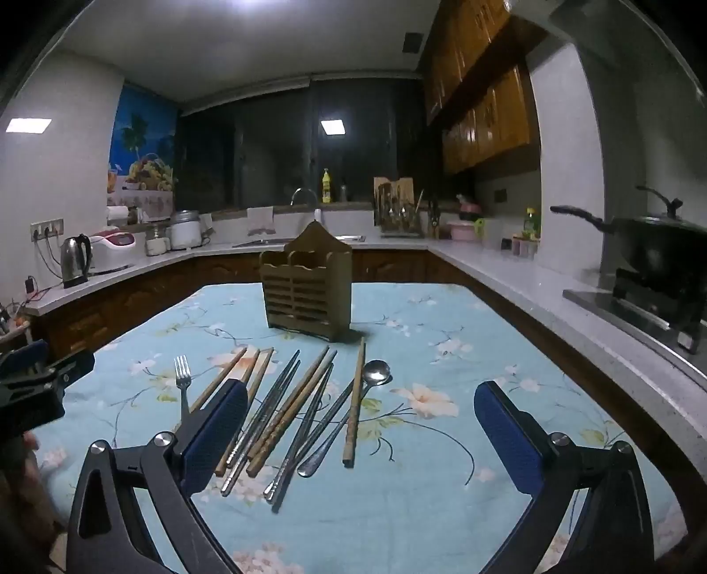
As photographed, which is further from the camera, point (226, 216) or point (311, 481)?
point (226, 216)

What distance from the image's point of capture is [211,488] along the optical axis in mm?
156

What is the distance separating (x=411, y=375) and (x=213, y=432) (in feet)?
0.94

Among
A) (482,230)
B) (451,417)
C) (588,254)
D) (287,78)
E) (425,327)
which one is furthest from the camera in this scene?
(287,78)

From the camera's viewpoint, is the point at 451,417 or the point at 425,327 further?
the point at 425,327

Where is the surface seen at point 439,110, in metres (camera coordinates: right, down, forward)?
(0.530, -1.267, 1.404)

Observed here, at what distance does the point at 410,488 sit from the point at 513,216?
1.66 m

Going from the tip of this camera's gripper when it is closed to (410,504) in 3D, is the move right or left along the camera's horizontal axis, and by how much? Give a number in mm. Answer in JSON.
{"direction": "right", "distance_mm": 36}

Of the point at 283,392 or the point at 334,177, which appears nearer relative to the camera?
the point at 283,392

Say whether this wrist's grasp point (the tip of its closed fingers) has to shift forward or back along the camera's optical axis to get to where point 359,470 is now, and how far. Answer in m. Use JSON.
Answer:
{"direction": "forward", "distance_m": 0.063}

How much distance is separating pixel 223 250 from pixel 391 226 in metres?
1.09

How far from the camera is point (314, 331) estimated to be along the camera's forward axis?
440 mm

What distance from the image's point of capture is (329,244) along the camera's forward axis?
45.9 cm

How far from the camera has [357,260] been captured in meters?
1.48

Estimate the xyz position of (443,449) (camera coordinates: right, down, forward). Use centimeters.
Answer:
(7.4, 13.0, 20.8)

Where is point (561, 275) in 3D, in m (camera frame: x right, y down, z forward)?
(0.629, -0.086, 0.675)

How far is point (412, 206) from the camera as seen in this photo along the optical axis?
1.72 metres

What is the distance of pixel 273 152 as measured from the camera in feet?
6.49

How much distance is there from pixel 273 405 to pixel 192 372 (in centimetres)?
14.7

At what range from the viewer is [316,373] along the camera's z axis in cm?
33.7

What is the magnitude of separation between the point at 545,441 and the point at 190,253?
184.2 centimetres

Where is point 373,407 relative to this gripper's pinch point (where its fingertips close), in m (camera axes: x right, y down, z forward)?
(0.014, 0.074, 0.142)

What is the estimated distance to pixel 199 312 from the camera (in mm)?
556

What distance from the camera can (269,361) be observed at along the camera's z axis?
36.4cm

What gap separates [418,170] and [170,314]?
6.538ft

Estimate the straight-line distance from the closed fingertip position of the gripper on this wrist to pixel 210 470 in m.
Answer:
0.08

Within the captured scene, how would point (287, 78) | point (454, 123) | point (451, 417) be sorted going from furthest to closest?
1. point (287, 78)
2. point (454, 123)
3. point (451, 417)
